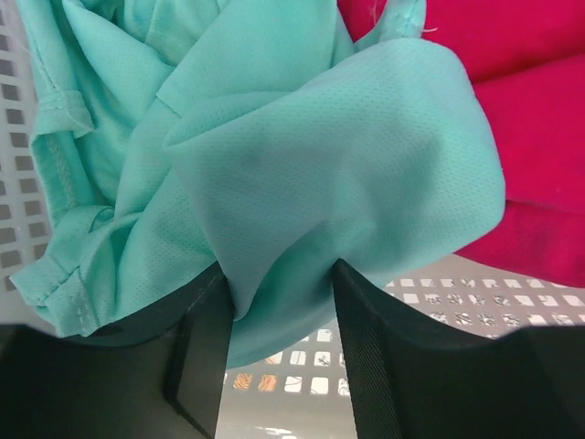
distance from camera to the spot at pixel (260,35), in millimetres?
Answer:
125 millimetres.
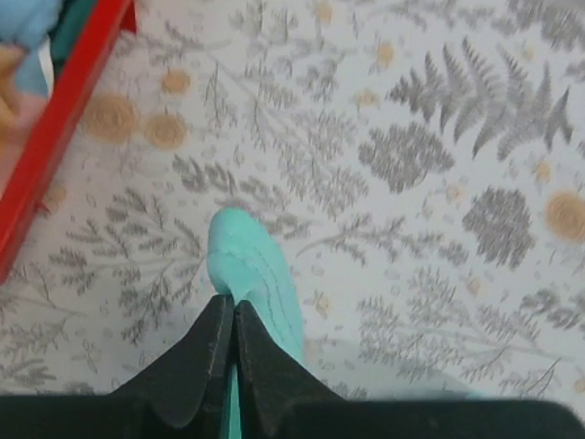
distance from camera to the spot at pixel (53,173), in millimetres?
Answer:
332 millimetres.
